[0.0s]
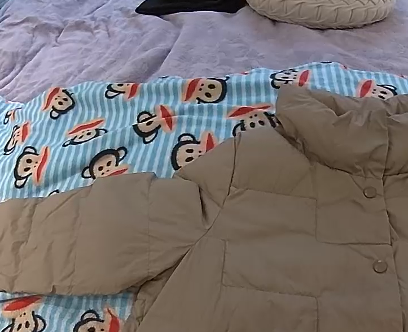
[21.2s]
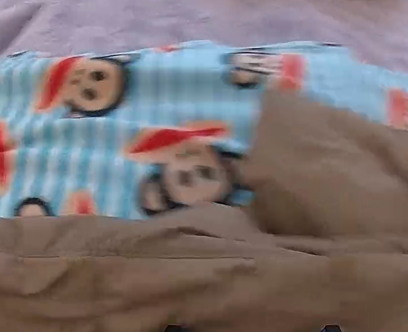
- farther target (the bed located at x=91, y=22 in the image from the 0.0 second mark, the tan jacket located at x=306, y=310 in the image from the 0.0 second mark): The bed.
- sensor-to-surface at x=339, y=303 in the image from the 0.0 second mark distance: 31 cm.
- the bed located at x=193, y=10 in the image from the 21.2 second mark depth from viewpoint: 36 cm.
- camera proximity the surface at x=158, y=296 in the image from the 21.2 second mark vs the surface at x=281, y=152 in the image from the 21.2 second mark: The surface at x=158, y=296 in the image from the 21.2 second mark.
